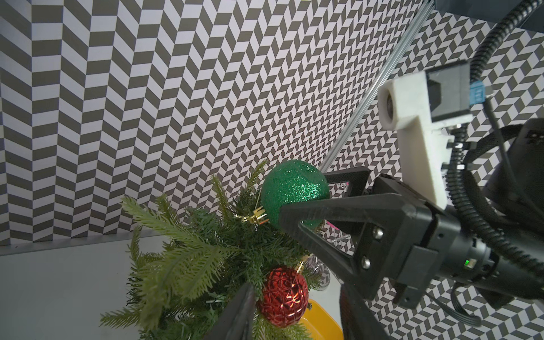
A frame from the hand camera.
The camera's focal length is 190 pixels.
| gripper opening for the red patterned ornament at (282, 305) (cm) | 4.6 |
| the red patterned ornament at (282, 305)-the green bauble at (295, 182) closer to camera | green bauble |
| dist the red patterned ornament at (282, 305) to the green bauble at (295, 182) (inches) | 4.6 |
